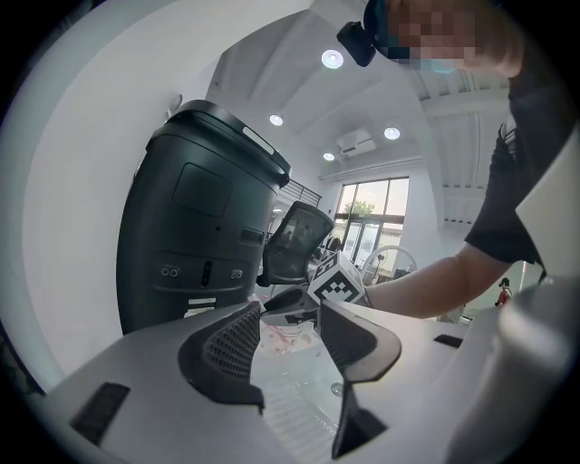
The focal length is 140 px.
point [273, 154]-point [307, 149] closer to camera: point [273, 154]
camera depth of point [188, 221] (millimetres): 328
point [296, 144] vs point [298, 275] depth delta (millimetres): 4428
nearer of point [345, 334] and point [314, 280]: point [345, 334]
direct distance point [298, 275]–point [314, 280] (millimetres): 907
